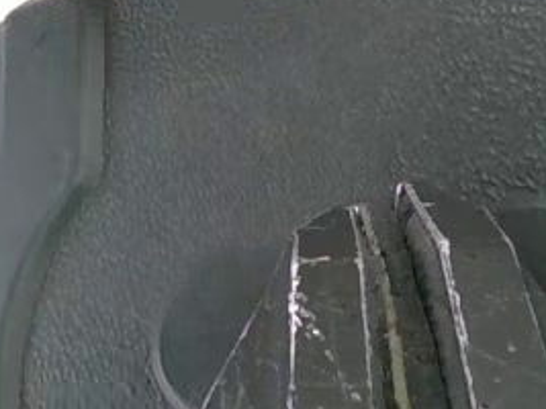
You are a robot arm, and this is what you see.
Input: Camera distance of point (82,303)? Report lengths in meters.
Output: 0.134m
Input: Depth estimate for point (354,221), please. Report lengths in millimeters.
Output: 91mm
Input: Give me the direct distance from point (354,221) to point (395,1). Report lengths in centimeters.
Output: 5.7cm
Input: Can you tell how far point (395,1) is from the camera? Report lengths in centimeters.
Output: 13.3cm
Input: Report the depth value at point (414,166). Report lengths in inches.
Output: 4.8in
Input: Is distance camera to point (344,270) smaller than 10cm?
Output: yes
